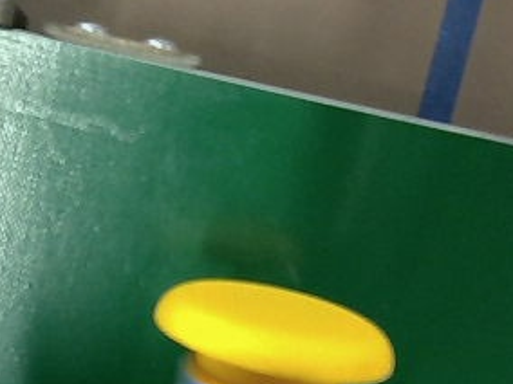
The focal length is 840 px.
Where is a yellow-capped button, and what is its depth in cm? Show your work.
Location: (270, 343)
Edges: (155, 318), (391, 373)
Size in the image = √((391 − 155)² + (373 − 318)²) = 242 px
True size ≈ 4.1 cm
Distance from the camera = focal length × true size ÷ size in the image = 840 × 4.1 ÷ 242 = 14.2 cm
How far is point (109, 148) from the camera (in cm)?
17.3
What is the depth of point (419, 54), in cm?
24.1
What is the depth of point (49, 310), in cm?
17.6
